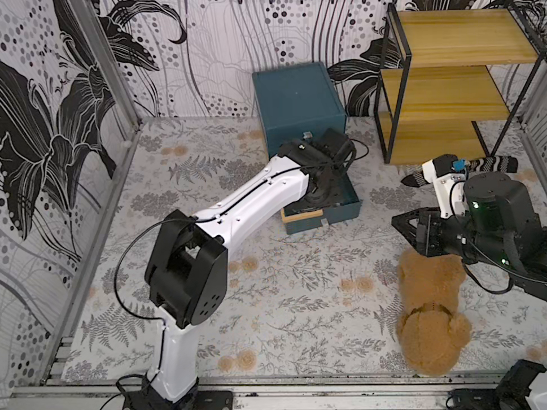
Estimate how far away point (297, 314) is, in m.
0.88
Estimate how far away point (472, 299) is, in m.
0.89
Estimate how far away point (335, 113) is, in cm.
94.7
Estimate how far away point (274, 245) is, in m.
0.98
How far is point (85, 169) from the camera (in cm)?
102.0
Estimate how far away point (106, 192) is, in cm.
112.9
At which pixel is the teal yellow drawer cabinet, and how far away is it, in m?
(292, 107), 0.957 m
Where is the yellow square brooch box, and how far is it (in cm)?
(289, 214), 89.7 cm
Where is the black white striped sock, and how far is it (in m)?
(503, 164), 1.103 m
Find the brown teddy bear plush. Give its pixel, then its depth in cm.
(432, 330), 75.6 cm
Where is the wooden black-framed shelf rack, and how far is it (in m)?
(428, 104), 1.004 m
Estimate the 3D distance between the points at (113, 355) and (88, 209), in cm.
37.2
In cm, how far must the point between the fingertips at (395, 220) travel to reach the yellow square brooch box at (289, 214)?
28.3
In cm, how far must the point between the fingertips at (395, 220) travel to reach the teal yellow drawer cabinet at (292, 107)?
39.6
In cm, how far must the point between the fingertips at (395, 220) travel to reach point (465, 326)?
25.0
